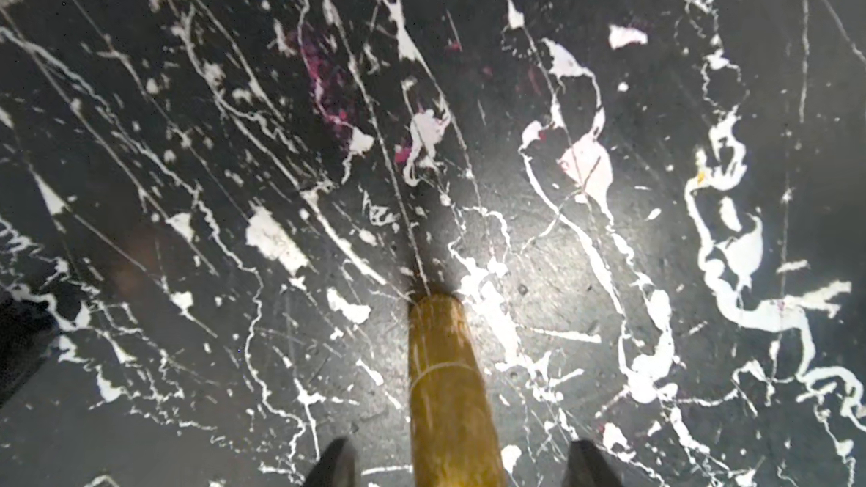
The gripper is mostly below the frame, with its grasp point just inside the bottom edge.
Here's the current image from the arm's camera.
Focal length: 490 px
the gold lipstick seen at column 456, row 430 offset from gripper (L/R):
Left: 3 mm.
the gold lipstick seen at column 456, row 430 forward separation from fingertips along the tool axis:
6 mm.
